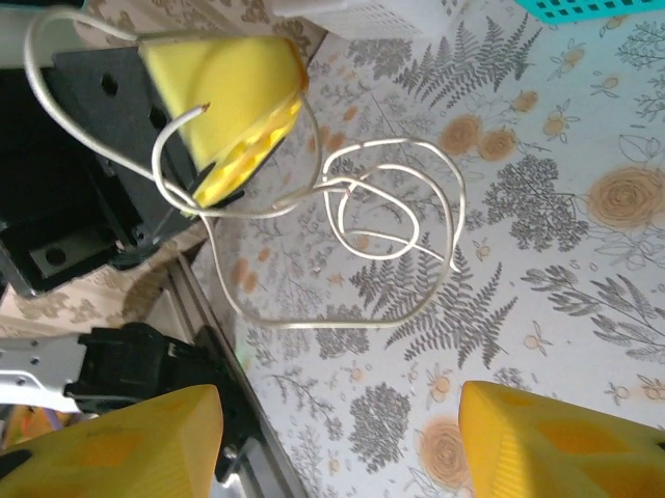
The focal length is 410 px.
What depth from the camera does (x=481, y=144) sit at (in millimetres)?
332

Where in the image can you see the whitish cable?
(462, 218)

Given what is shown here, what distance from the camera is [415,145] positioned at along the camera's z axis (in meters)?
0.39

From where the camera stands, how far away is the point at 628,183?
243 mm

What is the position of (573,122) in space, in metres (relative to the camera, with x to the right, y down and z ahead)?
(0.166, -0.088, 0.281)

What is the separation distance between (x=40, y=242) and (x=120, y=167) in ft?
0.12

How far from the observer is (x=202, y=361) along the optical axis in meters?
0.46

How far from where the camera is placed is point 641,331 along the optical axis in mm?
212

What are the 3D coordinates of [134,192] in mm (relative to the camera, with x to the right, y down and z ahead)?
(-63, -18, 126)

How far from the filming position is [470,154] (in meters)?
0.34

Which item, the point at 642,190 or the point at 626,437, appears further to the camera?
the point at 642,190

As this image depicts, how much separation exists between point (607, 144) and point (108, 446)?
1.000ft

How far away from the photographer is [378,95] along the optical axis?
0.46 metres

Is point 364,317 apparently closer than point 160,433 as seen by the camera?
No

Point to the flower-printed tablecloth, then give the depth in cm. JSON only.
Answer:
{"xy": [582, 156], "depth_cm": 26.9}

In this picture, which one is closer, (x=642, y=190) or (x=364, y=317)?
(x=642, y=190)

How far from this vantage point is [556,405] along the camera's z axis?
0.08 metres

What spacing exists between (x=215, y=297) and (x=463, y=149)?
1.257 feet

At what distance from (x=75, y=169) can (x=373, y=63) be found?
0.43m
